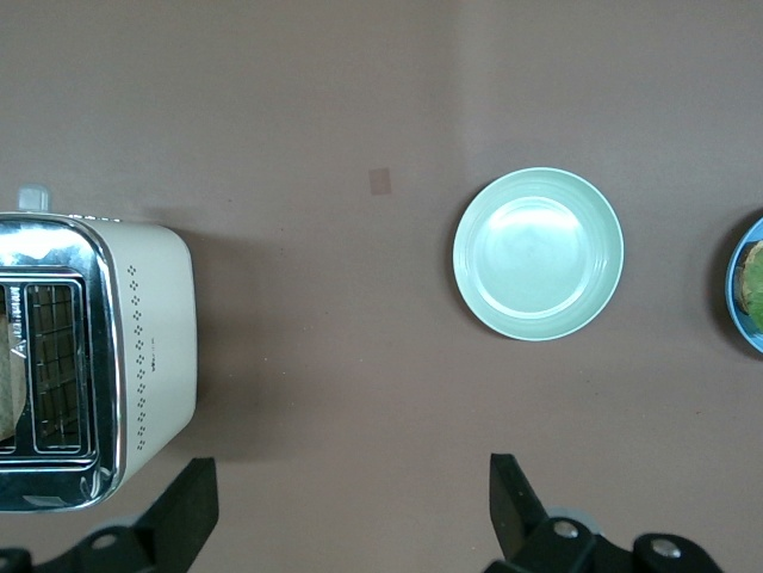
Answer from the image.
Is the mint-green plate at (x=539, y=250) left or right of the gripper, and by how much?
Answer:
right 192 mm
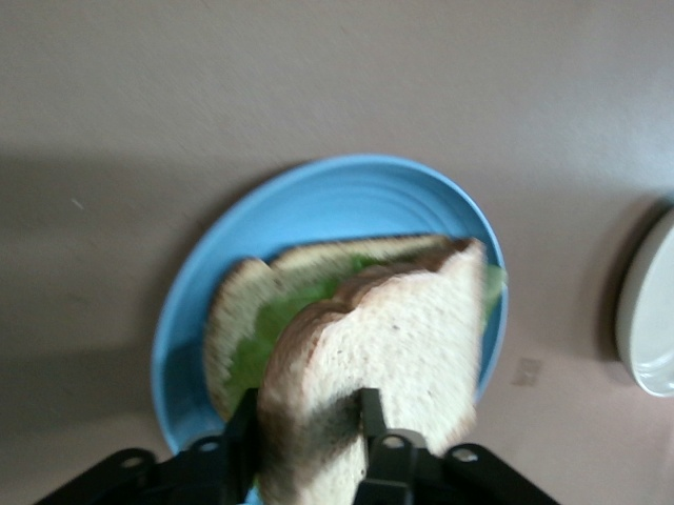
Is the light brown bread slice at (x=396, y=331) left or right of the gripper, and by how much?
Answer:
right 33 mm
